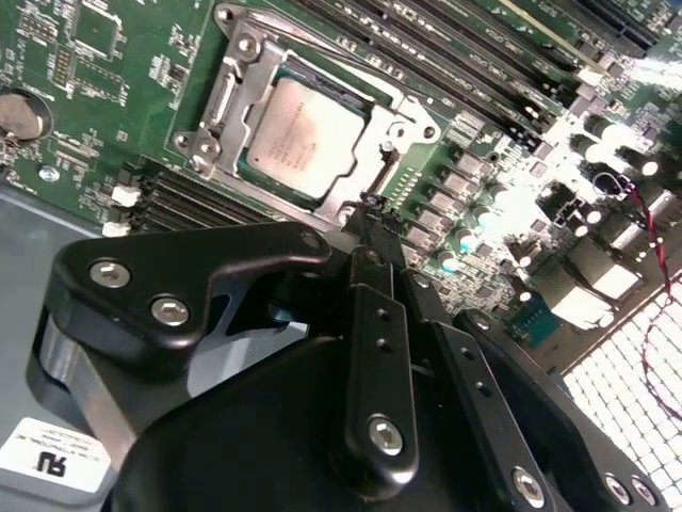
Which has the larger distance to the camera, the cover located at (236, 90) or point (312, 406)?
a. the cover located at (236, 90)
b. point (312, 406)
a.
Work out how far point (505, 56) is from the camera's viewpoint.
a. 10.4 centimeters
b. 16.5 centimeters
b.
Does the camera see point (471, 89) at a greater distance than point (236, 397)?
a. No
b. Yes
b.
